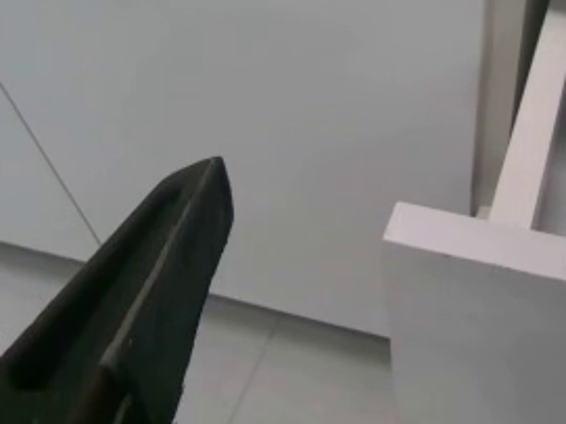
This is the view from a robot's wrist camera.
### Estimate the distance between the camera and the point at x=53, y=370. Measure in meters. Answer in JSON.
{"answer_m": 0.089}

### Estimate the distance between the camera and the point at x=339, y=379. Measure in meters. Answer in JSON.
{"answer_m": 0.788}

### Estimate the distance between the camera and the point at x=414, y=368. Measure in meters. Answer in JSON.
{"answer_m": 0.277}

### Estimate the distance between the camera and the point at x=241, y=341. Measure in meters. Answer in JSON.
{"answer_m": 0.842}

